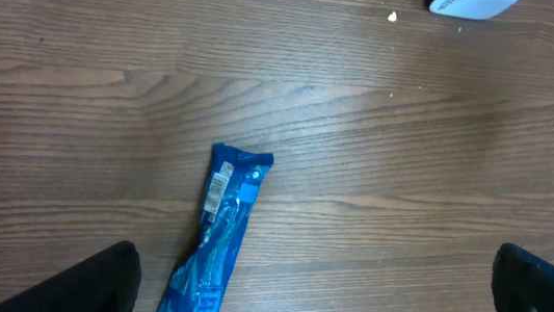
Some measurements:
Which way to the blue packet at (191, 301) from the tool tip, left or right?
Left

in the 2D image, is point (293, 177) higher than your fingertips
Yes

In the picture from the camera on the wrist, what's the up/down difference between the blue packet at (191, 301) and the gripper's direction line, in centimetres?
Down by 19.6 cm

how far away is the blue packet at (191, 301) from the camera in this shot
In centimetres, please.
31.0 cm

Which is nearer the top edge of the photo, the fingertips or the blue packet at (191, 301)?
The fingertips

